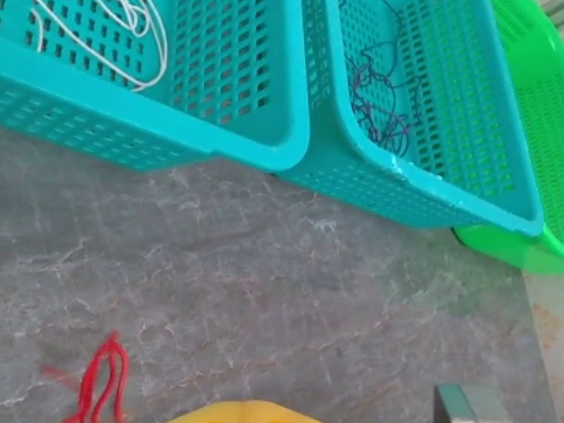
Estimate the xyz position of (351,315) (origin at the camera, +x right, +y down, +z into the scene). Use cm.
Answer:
(5.4, 8.2, 42.7)

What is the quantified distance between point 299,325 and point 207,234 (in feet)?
0.311

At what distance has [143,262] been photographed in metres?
0.311

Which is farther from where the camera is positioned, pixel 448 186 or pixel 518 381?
pixel 518 381

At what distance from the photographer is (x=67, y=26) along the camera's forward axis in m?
0.323

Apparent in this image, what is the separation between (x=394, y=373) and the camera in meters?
0.441

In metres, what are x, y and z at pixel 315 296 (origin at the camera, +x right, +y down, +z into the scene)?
(0.025, 0.064, 0.405)

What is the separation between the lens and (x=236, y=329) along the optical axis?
0.343 m

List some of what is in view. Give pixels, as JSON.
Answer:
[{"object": "red cable", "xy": [88, 382]}]

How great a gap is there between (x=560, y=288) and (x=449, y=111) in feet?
1.087

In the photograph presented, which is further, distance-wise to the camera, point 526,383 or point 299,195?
point 526,383

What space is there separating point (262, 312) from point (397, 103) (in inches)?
12.50

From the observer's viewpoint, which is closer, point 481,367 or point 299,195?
point 299,195

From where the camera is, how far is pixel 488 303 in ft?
1.939

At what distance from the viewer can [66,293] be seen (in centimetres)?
27.3

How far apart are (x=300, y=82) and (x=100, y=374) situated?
0.187 meters

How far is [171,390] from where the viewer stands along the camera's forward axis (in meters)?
0.297

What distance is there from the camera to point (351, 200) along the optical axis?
0.449 meters
